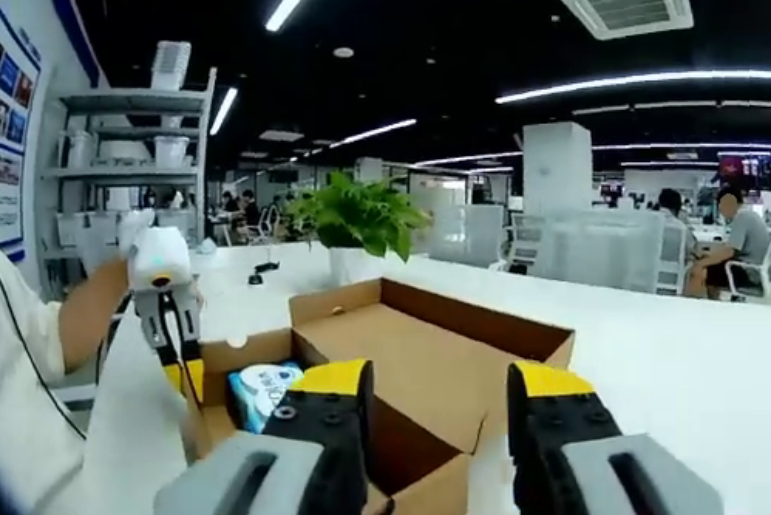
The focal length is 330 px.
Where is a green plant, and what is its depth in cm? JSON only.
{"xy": [374, 218], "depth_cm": 84.5}
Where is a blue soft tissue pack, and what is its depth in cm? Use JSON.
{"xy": [257, 385], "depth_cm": 27.0}
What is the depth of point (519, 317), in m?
0.313
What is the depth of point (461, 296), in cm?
87.2
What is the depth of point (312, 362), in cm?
32.8
